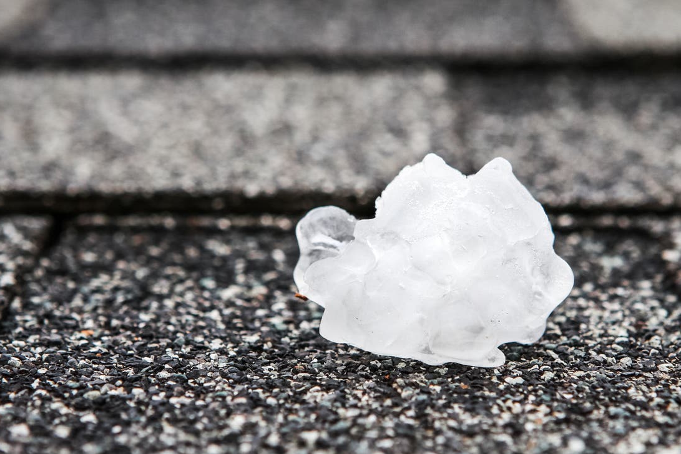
gripper aperture needed for the ice chunk at (x=434, y=266)? Give it in inches. Number only.
2
